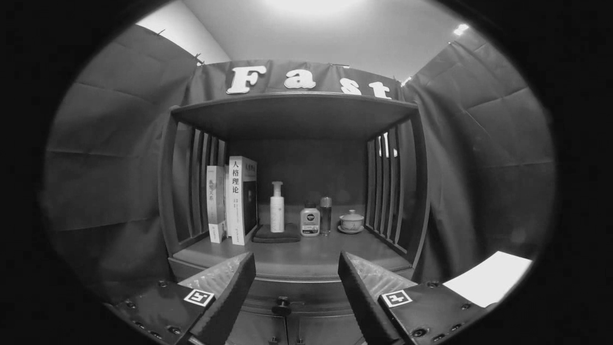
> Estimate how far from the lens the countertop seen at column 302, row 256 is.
14.3 in
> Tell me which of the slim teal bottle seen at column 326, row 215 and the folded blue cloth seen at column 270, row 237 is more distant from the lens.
the slim teal bottle
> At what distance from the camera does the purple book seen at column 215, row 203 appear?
15.7 in
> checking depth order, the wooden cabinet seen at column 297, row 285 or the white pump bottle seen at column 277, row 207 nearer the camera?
the wooden cabinet
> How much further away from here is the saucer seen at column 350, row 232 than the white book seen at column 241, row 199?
4.2 in
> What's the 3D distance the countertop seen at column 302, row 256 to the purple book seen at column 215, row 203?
10.4 in
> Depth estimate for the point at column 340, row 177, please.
24.8 in
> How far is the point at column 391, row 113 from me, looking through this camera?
14.0 in
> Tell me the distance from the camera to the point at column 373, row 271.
3.8 in
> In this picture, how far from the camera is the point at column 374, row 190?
21.1 in
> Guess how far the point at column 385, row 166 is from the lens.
19.0 in
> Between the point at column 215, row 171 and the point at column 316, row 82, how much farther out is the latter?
32.8 in
